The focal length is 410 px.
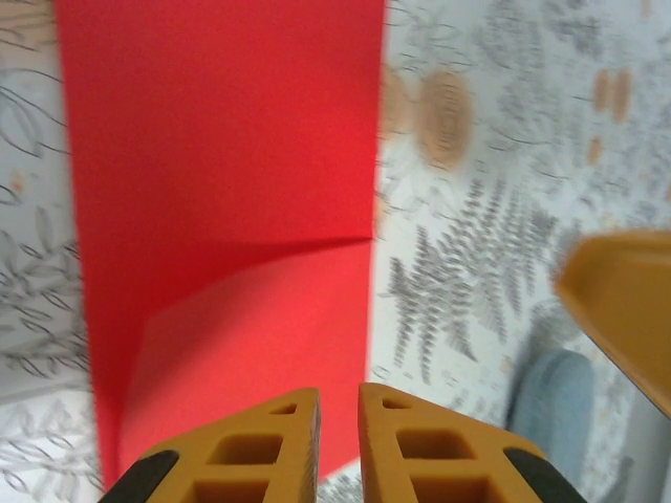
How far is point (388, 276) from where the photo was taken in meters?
0.165

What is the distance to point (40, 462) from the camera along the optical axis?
97 millimetres

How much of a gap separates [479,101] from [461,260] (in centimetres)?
7.3

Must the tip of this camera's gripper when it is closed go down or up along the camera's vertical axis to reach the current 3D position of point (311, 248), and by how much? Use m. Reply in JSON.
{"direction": "up", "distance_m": 0.036}

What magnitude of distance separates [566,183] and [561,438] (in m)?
0.157

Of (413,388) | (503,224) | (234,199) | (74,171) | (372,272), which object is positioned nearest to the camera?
(74,171)

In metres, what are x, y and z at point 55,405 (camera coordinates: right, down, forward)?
(-0.065, 0.036, 0.096)

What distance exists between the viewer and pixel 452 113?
0.174 m

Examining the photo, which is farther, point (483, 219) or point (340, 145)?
point (483, 219)

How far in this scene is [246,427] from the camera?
0.072 meters

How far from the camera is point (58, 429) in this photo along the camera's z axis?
0.098 m

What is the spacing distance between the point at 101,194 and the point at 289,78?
6.2 cm

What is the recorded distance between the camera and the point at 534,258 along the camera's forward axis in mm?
251

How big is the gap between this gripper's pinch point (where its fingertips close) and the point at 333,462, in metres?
0.084

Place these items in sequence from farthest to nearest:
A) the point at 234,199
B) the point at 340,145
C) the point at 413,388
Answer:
1. the point at 413,388
2. the point at 340,145
3. the point at 234,199

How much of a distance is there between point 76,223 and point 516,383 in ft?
0.873

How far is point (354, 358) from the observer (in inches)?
6.29

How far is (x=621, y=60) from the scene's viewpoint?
0.938 ft

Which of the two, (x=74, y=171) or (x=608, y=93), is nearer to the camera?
(x=74, y=171)

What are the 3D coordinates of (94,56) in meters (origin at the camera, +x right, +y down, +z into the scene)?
(-0.051, -0.043, 0.089)

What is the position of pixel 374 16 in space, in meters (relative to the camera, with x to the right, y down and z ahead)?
(0.015, -0.079, 0.137)

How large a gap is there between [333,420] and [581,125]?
23.9cm

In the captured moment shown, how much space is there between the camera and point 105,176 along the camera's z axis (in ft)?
0.310

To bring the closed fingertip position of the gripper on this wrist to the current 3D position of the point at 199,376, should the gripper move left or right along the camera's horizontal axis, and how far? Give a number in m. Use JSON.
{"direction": "left", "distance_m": 0.040}

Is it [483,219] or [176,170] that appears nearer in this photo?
[176,170]

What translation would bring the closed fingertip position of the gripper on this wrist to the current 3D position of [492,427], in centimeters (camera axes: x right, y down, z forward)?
(2.6, -0.5, -2.3)
